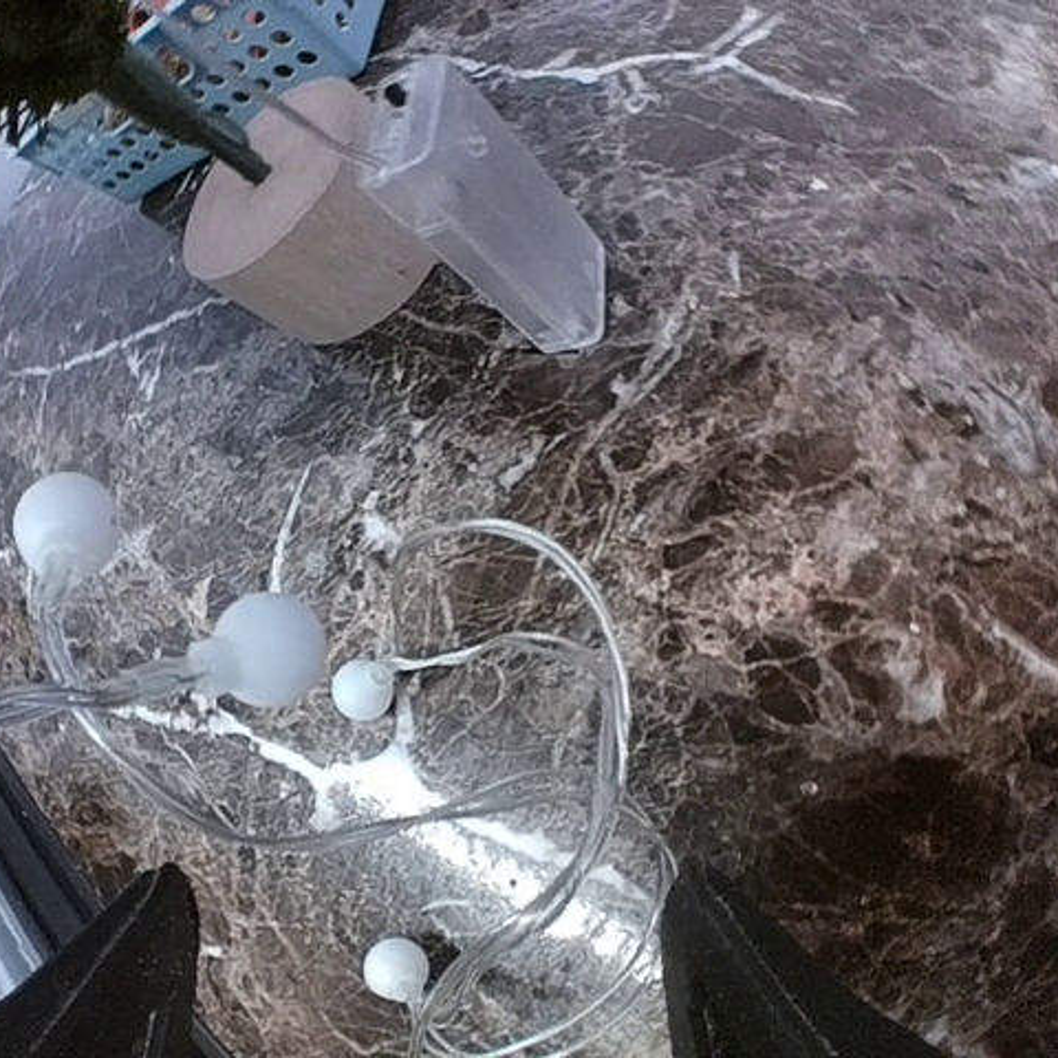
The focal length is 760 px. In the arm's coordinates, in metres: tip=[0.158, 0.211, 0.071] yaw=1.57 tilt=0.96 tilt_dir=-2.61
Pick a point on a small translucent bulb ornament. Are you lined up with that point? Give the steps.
Small translucent bulb ornament: pixel (62, 523)
Where the gripper would land if it went straight down: (615, 865)
Error right in the image ≈ -0.030 m
Error up in the image ≈ 0.050 m
Image right, in the arm's axes = (cos(yaw), sin(yaw)) = (cos(1.57), sin(1.57)) = (0.001, 1.000)
Image up, in the arm's axes = (-sin(yaw), cos(yaw)) = (-1.000, 0.001)
Move = error right × image right + error up × image up = -0.030 × (0.001, 1.000) + 0.050 × (-1.000, 0.001) = (-0.050, -0.030) m
Target = tip + move = (0.158, 0.211) + (-0.050, -0.030) = (0.108, 0.181) m
Distance to move = √((-0.050)² + (-0.030)²) = 0.058 m
Lined up (within 0.02 m)? 0.058 ≥ 0.02, so no
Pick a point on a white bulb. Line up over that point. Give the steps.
White bulb: pixel (274, 633)
Where the gripper would land if it went straight down: (615, 865)
Error right in the image ≈ -0.010 m
Error up in the image ≈ 0.038 m
Image right, in the arm's axes = (cos(yaw), sin(yaw)) = (cos(1.57), sin(1.57)) = (0.001, 1.000)
Image up, in the arm's axes = (-sin(yaw), cos(yaw)) = (-1.000, 0.001)
Move = error right × image right + error up × image up = -0.010 × (0.001, 1.000) + 0.038 × (-1.000, 0.001) = (-0.038, -0.010) m
Target = tip + move = (0.158, 0.211) + (-0.038, -0.010) = (0.120, 0.201) m
Distance to move = √((-0.038)² + (-0.010)²) = 0.039 m
Lined up before the move (within 0.02 m)? 0.039 ≥ 0.02, so no
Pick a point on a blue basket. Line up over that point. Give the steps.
Blue basket: pixel (287, 42)
Where the gripper would land if it went straight down: (615, 865)
Error right in the image ≈ -0.092 m
Error up in the image ≈ 0.297 m
Image right, in the arm's axes = (cos(yaw), sin(yaw)) = (cos(1.57), sin(1.57)) = (0.001, 1.000)
Image up, in the arm's axes = (-sin(yaw), cos(yaw)) = (-1.000, 0.001)
Move = error right × image right + error up × image up = -0.092 × (0.001, 1.000) + 0.297 × (-1.000, 0.001) = (-0.297, -0.092) m
Target = tip + move = (0.158, 0.211) + (-0.297, -0.092) = (-0.139, 0.119) m
Distance to move = √((-0.297)² + (-0.092)²) = 0.311 m
Lined up before the move (within 0.02 m)? 0.311 ≥ 0.02, so no
